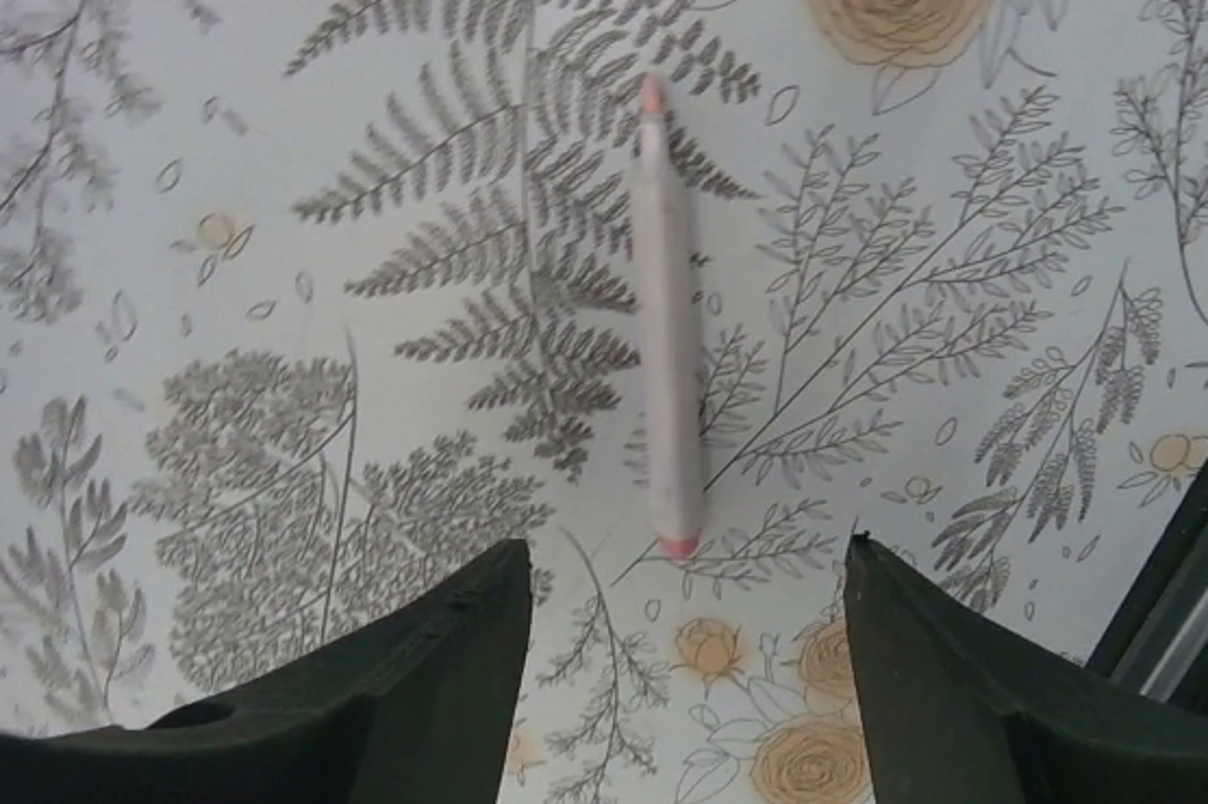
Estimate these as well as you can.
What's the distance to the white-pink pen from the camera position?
approximately 20.1 centimetres
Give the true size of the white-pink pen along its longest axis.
approximately 11.5 centimetres
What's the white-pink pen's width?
approximately 1.4 centimetres
